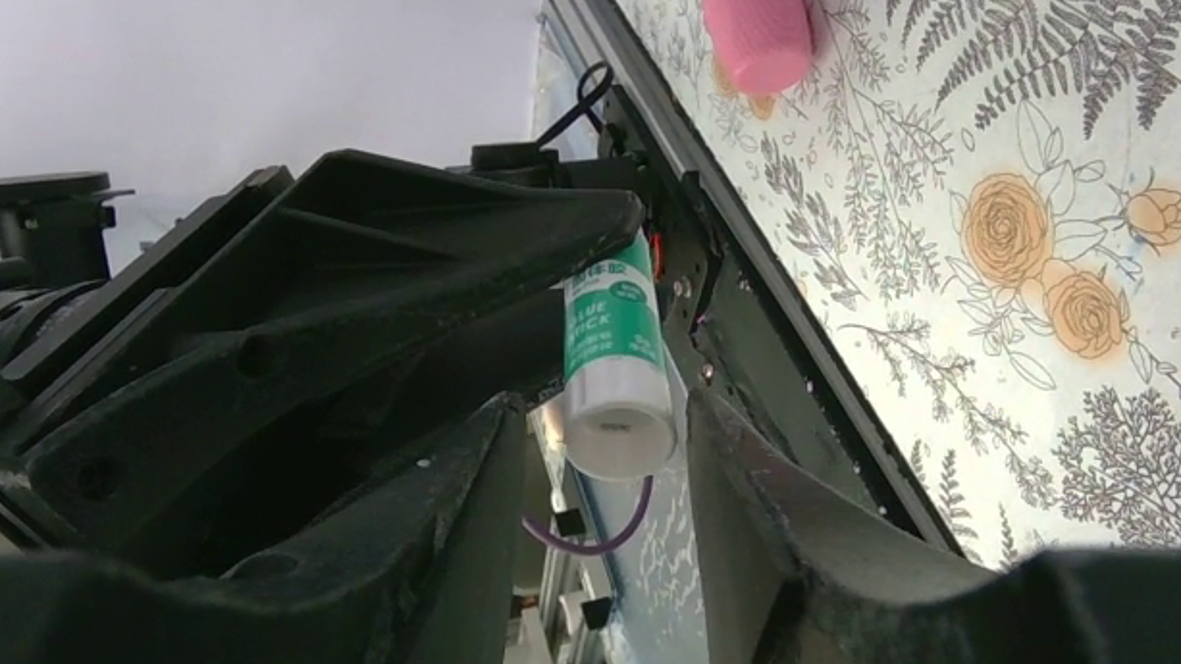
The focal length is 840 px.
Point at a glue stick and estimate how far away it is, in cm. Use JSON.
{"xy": [617, 395], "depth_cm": 13.9}
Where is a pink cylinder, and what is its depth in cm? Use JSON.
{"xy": [754, 6], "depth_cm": 35.9}
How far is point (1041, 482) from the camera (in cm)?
28.5
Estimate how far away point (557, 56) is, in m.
0.760
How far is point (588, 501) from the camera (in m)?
0.856
